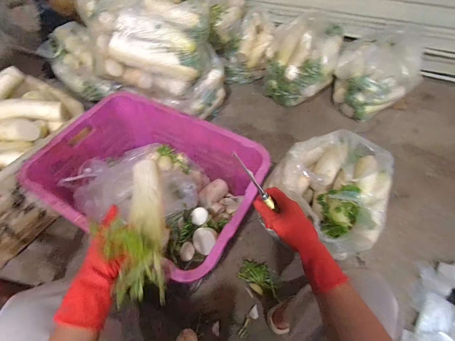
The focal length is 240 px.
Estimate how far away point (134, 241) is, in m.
0.449
